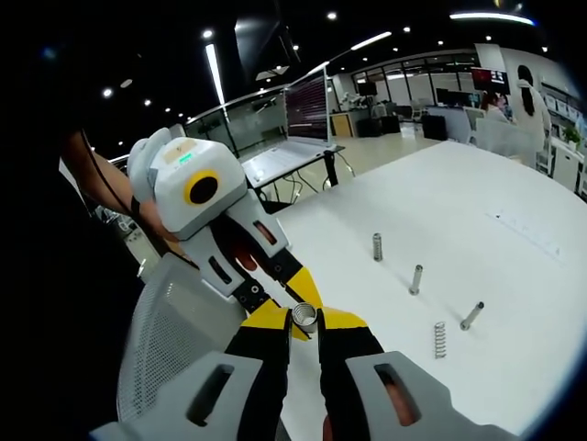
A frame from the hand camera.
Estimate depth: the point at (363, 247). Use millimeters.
~376 millimeters.
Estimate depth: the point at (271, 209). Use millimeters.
~1167 millimeters.
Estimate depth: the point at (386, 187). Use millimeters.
~548 millimeters.
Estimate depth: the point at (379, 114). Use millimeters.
~4270 millimeters.
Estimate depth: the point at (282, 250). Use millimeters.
~155 millimeters.
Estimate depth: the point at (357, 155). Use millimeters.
~3439 millimeters.
